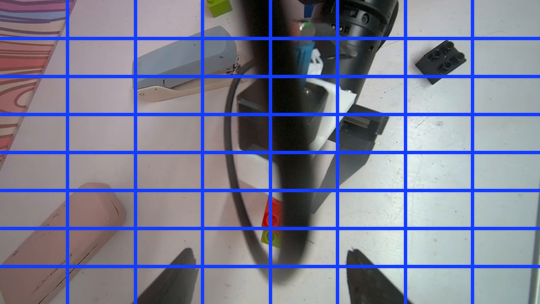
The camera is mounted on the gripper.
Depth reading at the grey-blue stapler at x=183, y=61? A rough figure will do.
9 inches
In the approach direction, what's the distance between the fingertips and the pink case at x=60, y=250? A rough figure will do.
4 inches
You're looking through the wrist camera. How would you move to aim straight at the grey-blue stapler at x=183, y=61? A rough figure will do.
left: 4 inches and up: 3 inches
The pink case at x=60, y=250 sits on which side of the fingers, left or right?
left
